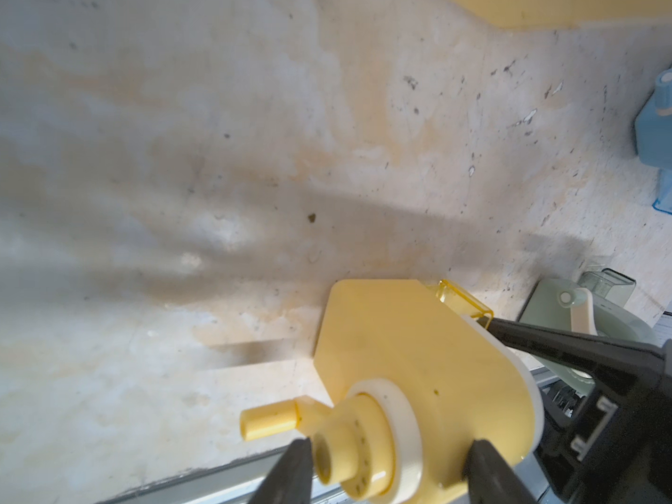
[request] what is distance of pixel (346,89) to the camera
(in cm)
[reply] roughly 10.8 cm
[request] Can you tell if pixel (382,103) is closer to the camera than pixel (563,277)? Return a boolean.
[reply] true
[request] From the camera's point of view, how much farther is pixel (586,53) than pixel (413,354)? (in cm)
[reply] roughly 4.6 cm
